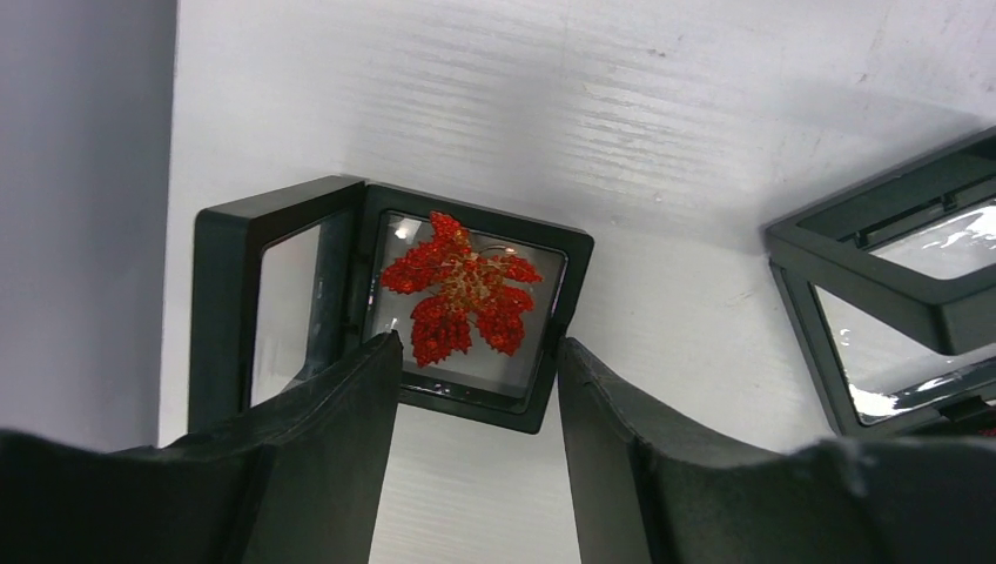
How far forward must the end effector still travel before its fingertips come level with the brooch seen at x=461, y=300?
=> Approx. 0.012 m.
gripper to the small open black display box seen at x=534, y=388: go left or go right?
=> Looks like right.
